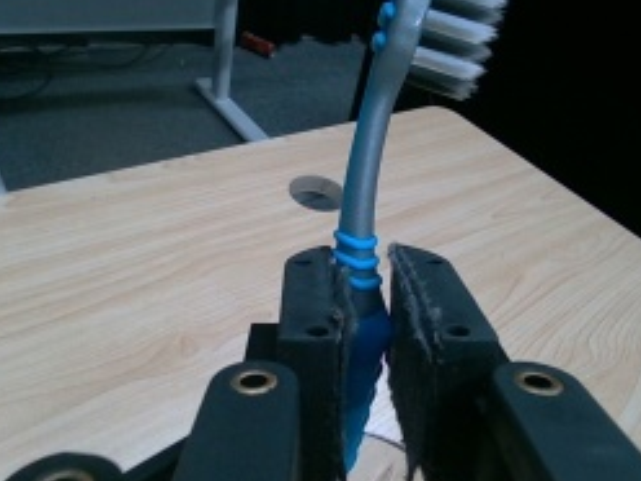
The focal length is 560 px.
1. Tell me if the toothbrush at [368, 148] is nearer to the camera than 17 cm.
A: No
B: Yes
B
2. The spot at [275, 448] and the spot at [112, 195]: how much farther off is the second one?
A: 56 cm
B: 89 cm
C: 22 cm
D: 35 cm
D
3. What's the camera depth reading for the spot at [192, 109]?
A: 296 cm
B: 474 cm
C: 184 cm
C
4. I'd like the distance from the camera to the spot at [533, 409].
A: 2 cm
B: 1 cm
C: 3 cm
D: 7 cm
D
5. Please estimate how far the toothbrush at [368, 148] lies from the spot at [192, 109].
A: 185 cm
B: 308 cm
A
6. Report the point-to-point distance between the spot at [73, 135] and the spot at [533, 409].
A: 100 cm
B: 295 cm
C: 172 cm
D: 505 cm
C
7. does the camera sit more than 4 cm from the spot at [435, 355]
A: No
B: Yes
B
